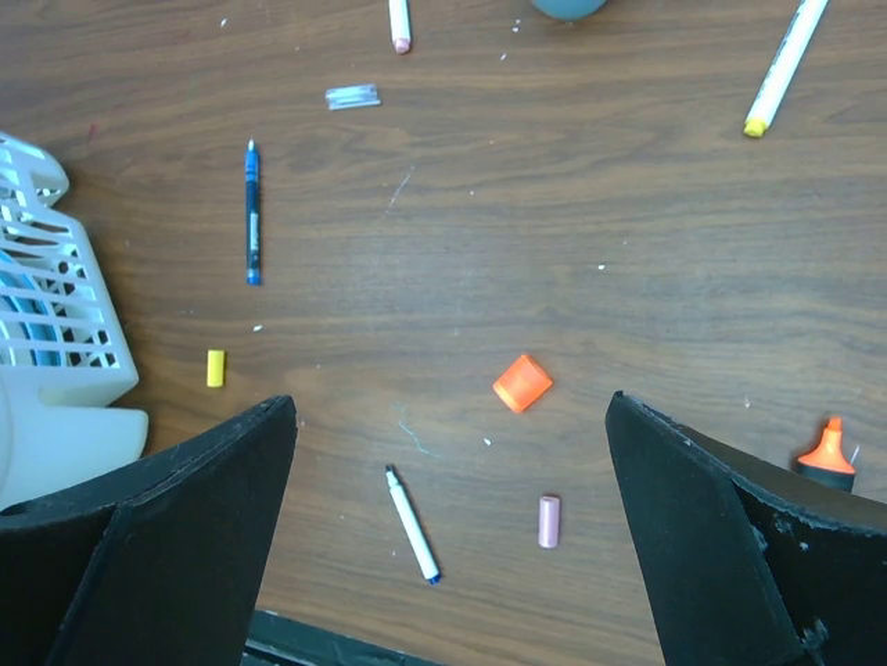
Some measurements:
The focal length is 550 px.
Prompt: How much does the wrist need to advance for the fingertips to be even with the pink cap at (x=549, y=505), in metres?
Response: 0.062 metres

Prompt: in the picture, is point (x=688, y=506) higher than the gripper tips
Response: no

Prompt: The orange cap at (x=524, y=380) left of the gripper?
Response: no

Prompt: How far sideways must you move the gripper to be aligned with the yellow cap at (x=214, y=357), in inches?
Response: 7.8 inches left

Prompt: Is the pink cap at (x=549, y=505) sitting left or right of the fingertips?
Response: right

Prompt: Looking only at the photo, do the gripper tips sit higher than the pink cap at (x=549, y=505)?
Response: yes

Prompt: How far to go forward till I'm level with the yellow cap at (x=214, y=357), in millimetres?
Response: 197 millimetres

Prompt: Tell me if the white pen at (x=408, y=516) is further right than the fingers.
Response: no

